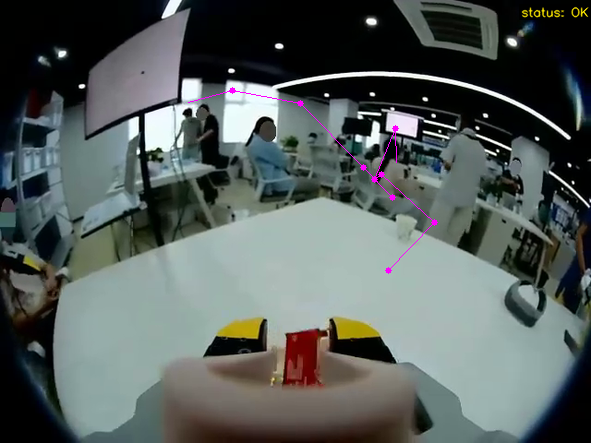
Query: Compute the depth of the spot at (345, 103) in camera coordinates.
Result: 4760mm
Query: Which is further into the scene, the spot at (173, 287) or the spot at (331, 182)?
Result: The spot at (331, 182)
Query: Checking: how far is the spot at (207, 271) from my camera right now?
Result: 415mm
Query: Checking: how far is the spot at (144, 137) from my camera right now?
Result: 500mm
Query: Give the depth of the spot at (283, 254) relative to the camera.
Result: 509mm
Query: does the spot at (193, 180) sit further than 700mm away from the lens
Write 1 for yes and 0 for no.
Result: 1
